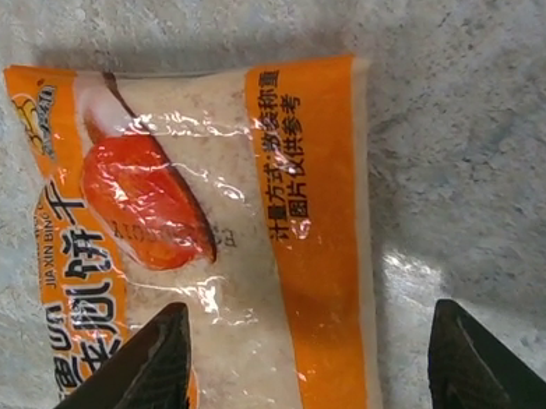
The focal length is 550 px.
Q1. how far left-right is the packet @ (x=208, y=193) relative to the hand
I need it in centimeters.
A1. 1.8 cm to the left

Q2. remaining gripper advance to the packet? I need it in centimeters.
A2. 1.3 cm

Q3. wrist cam says up or down from the gripper's centerline for the packet?
A3. up

